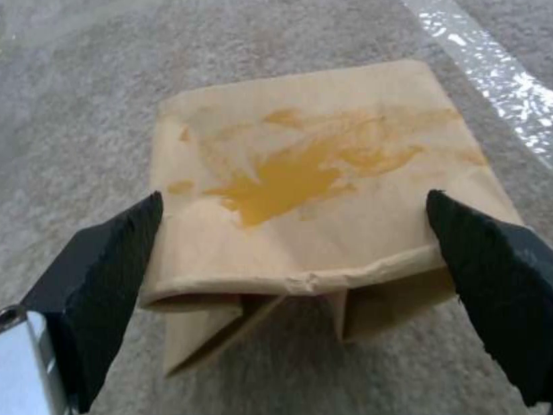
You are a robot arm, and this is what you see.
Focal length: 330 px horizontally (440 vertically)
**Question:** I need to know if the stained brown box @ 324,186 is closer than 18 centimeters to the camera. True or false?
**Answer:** True

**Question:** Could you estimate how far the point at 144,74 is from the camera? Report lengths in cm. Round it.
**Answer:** 33 centimeters

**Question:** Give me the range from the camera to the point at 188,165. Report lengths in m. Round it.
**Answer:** 0.13 meters

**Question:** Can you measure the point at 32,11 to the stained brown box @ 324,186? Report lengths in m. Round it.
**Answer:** 0.58 meters

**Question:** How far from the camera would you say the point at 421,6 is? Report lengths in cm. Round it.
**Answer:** 30 centimeters

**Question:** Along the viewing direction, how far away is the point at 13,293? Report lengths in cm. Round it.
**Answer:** 21 centimeters

